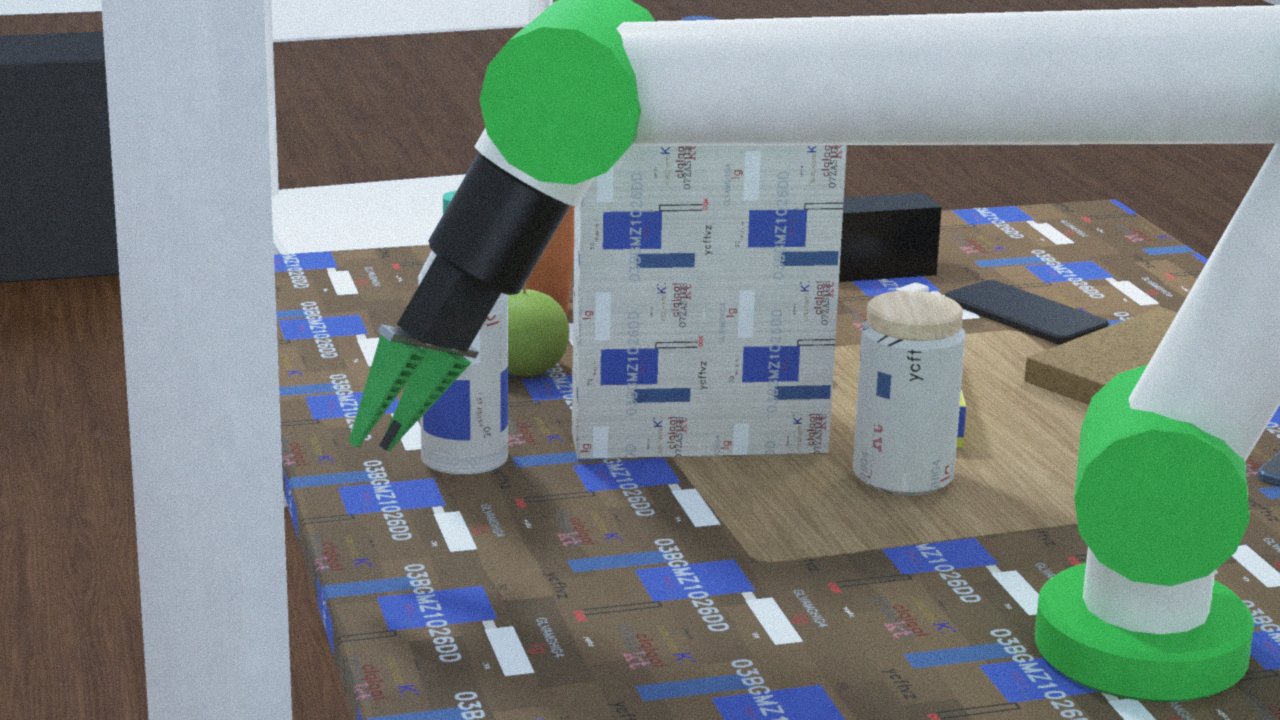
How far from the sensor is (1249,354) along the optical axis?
1.345 meters

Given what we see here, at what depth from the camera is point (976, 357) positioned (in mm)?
1956

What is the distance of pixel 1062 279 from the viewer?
2.155 meters

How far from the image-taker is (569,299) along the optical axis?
6.798 feet

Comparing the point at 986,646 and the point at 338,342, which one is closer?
the point at 986,646

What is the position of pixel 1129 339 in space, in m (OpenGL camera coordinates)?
(0.422, 0.018, -1.942)

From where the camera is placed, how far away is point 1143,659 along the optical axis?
1.400 meters

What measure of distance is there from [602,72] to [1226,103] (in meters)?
0.386

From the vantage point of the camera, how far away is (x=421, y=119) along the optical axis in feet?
16.719

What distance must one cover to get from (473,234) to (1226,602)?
0.547 m

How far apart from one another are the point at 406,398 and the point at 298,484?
17.5cm

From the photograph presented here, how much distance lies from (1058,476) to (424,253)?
72.5cm

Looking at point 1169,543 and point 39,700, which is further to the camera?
point 39,700

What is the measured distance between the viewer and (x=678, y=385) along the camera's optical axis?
172.2cm

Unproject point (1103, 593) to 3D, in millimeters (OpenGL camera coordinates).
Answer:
(295, -149, -1434)

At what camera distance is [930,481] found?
1.681 meters

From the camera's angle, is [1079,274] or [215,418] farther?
[1079,274]
